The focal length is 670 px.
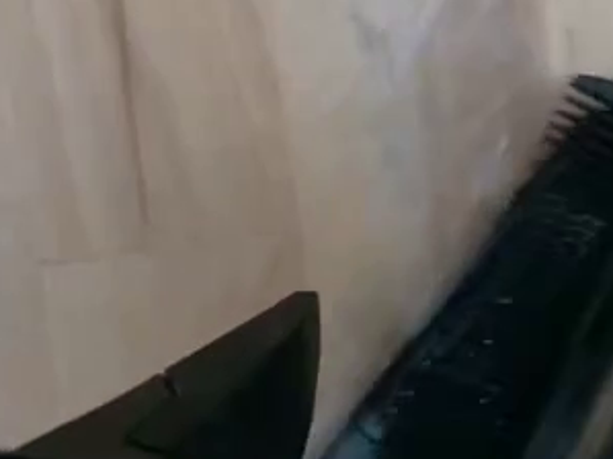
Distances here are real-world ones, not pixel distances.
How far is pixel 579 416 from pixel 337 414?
5.0 cm

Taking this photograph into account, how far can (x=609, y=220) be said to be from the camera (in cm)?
10.8

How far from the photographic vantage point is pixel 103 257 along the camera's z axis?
151 millimetres

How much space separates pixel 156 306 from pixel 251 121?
4.6 cm

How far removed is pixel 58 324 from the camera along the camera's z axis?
15.6 centimetres

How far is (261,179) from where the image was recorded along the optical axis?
13.9cm

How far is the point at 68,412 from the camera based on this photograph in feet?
0.517

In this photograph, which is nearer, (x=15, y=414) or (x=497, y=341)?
(x=497, y=341)

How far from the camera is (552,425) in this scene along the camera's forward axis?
4.46 inches

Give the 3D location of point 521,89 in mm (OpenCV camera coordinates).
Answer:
(43, -28, 123)

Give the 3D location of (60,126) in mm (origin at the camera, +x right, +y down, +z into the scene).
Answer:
(-53, -23, 150)

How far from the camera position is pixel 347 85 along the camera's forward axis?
5.22 inches

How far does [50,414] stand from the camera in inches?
6.25

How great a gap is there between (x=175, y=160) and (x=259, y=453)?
0.081 meters

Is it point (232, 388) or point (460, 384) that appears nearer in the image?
point (232, 388)

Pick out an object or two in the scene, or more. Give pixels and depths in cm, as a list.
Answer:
- black bar (548, 324): 11.2 cm

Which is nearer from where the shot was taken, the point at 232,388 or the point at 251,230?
the point at 232,388

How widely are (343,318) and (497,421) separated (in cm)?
3.8
